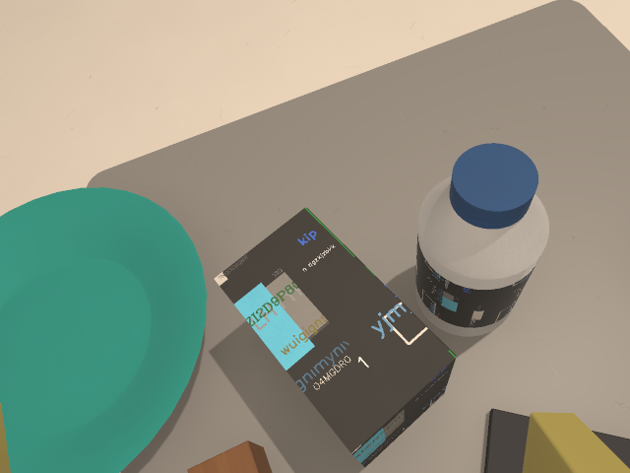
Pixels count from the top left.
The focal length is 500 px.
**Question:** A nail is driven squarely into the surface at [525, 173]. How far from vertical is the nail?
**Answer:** 0°

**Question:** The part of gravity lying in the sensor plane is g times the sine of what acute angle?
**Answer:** 30°

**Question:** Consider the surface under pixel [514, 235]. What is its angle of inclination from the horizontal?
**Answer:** 58°

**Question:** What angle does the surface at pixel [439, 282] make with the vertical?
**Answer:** 0°

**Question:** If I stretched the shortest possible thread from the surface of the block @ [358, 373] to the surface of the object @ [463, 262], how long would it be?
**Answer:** 21 millimetres

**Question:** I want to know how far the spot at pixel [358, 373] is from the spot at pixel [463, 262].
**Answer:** 60 millimetres

